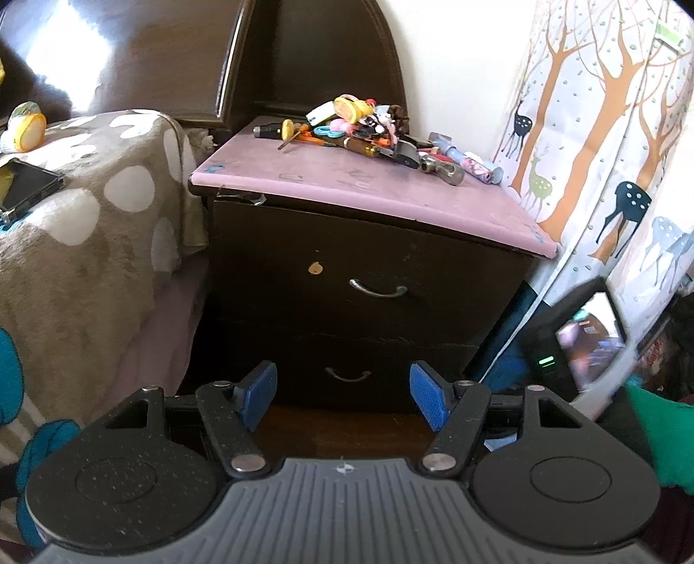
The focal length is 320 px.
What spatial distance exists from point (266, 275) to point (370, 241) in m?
0.132

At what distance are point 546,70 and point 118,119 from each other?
0.679 metres

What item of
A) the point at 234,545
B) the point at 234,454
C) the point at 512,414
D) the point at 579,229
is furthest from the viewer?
the point at 579,229

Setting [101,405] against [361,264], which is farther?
[361,264]

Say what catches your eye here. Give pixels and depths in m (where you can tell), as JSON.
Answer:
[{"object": "phone", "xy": [23, 187]}, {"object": "dark wooden nightstand", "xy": [369, 278], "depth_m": 0.404}, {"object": "printed curtain", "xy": [607, 152], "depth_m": 0.305}, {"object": "spotted brown blanket", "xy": [77, 225], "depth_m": 0.204}]

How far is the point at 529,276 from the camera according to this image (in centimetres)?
46.7

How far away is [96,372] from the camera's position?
0.210m

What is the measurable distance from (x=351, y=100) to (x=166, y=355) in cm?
46.8

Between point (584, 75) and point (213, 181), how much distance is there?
1.737 feet

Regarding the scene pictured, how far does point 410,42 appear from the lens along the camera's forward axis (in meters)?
0.528

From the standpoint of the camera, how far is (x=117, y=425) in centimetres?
6.7

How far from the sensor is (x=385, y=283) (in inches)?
16.20

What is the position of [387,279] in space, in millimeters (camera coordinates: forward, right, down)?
(407, 55, -12)

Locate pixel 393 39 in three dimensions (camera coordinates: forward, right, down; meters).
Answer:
(0.525, 0.103, -0.520)

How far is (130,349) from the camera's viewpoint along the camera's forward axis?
0.263 m

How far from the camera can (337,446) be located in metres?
0.538

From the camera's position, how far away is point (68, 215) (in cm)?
19.7

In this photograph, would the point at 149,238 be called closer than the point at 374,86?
Yes
